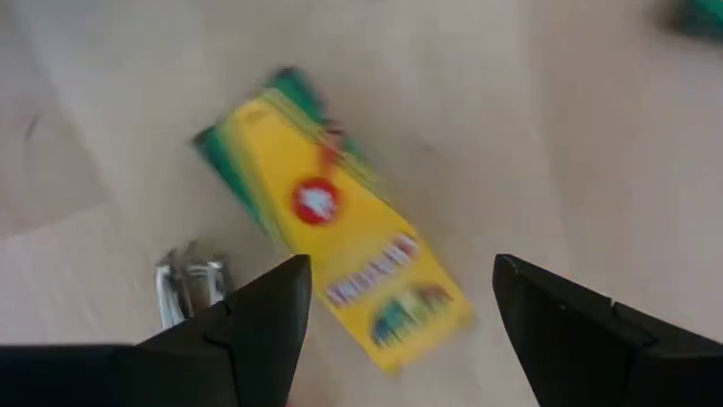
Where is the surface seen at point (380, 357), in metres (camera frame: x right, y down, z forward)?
(0.007, 0.053, 0.128)

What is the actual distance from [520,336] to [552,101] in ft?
0.255

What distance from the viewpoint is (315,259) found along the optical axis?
11.7 cm

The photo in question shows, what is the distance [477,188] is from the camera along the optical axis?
0.419 feet

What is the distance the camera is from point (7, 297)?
124 millimetres

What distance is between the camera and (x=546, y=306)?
79 mm

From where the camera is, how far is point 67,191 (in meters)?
0.118

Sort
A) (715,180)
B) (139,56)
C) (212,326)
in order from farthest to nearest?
(715,180), (139,56), (212,326)

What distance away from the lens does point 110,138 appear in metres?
0.116

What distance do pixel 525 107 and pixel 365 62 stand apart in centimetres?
5.5

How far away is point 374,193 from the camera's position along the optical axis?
12.0 cm

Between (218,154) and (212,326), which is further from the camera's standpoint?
(218,154)

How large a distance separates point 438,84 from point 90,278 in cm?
13.1

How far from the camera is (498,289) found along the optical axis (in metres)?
0.103

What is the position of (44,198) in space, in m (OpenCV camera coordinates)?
(-0.100, -0.001, 0.118)

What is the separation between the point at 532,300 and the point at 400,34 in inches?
3.33

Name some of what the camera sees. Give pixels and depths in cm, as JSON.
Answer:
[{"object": "yellow crayon box", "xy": [335, 267], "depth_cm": 11.8}]
